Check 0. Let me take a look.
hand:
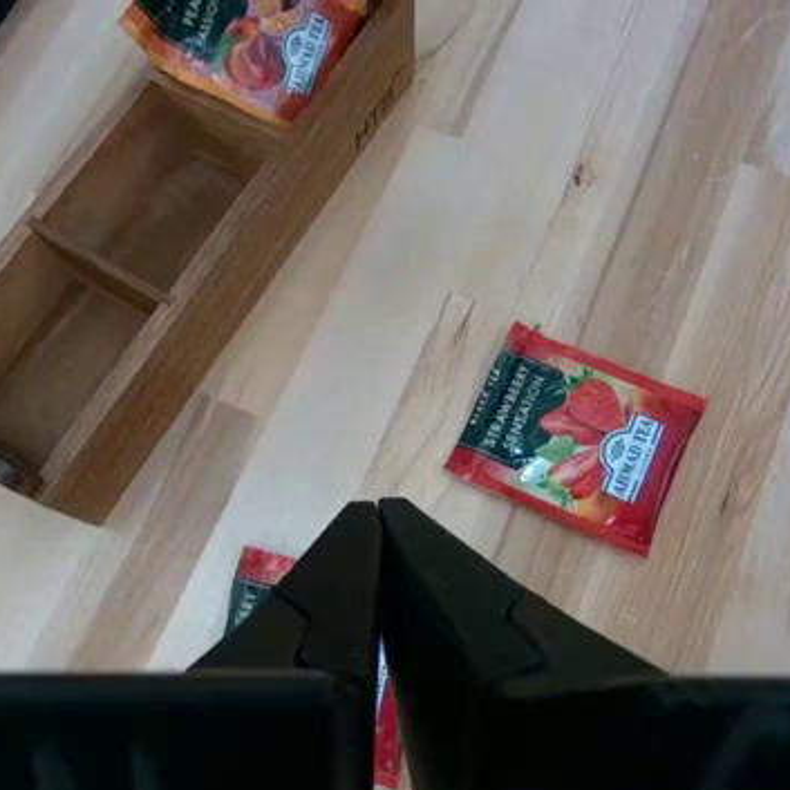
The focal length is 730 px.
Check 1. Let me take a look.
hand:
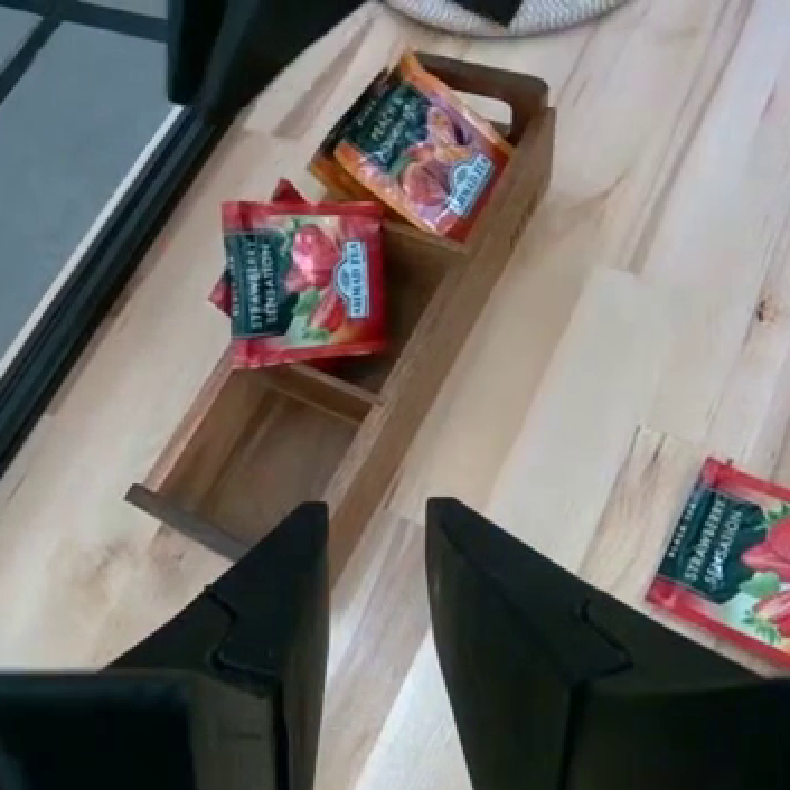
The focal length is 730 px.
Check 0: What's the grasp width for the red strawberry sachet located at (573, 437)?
7.3 cm

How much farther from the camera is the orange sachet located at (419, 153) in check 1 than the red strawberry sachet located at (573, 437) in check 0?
5.0 cm

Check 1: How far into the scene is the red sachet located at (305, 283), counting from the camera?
30.0 cm

